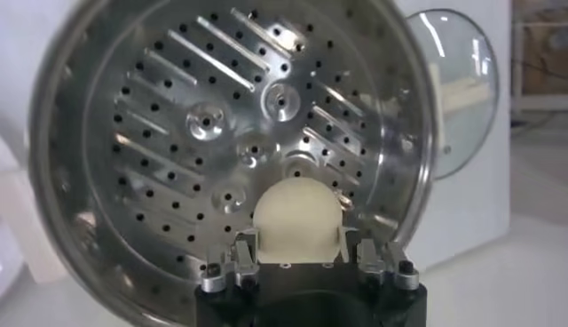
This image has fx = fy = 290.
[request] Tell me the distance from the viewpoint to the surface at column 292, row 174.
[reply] 29.0 centimetres
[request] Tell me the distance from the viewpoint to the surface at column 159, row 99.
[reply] 24.4 centimetres
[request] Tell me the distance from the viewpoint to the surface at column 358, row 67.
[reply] 28.7 centimetres
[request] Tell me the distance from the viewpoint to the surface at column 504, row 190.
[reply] 60.1 centimetres
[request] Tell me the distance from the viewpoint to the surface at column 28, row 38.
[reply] 32.4 centimetres
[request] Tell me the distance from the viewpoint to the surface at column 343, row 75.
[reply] 29.2 centimetres
